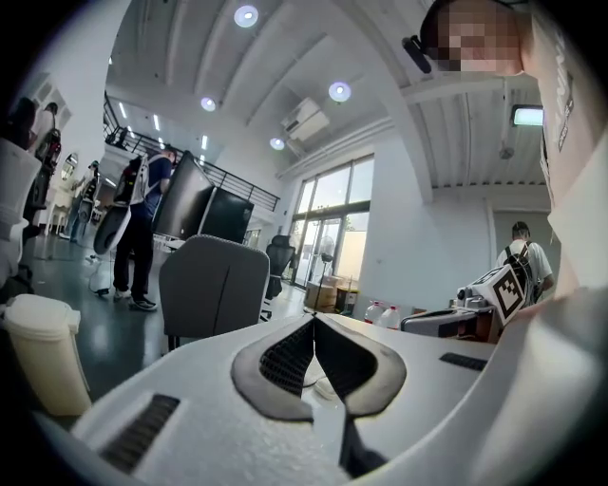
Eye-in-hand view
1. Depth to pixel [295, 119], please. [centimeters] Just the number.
337.5
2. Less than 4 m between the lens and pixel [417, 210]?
Yes.
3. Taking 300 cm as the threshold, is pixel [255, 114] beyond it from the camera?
Yes.
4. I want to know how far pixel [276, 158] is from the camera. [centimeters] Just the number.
598.7
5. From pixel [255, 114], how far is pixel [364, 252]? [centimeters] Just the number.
625.5
